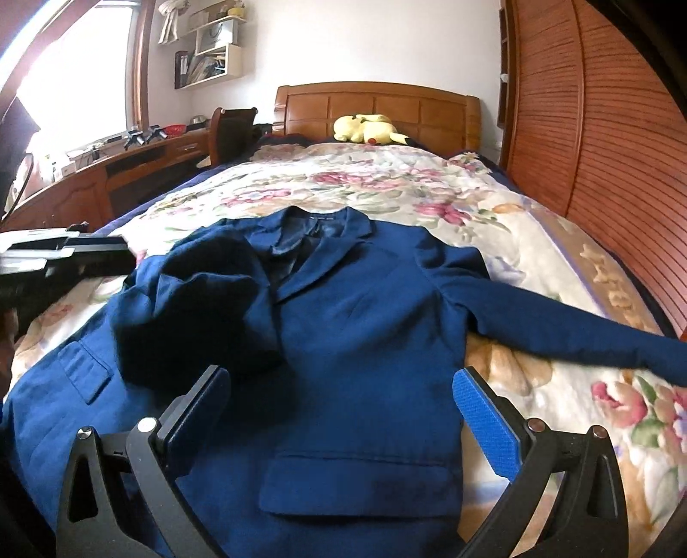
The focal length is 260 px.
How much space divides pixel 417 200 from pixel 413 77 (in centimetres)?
140.0

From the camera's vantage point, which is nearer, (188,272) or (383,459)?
(383,459)

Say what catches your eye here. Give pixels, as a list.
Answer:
- white wall (344, 43)

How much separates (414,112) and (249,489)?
186.6 centimetres

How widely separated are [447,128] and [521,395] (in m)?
1.727

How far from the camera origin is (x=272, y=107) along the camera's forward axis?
1.552 meters

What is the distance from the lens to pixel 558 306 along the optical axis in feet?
0.809

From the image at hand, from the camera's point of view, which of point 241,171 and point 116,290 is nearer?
point 116,290

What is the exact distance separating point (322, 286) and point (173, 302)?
17.7cm

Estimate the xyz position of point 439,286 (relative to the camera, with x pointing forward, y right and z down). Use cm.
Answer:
(29.0, 11.2, -0.7)

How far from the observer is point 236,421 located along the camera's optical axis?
0.168m

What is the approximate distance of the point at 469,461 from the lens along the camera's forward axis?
14.7 centimetres

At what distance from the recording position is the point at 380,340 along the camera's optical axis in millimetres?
239

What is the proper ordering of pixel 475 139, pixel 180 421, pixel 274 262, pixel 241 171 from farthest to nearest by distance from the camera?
pixel 475 139
pixel 241 171
pixel 274 262
pixel 180 421

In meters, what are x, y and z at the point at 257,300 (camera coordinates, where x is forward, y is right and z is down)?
(0.286, -0.095, 0.009)

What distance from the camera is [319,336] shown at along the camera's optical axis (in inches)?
9.92

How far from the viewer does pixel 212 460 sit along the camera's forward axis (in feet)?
0.445

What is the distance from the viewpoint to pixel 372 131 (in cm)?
132.5
